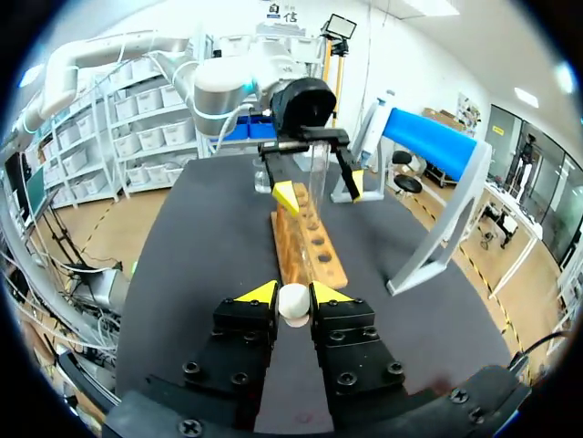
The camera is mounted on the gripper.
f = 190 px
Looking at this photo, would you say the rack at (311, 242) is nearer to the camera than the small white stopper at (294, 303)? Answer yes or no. no
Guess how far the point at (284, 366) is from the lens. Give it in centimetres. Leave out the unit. 19.2
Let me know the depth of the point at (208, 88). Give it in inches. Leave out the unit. 10.0
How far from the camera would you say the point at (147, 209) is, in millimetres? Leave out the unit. 1608
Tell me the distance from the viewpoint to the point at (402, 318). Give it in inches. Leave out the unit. 9.5
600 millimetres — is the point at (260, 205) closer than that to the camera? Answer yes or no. yes
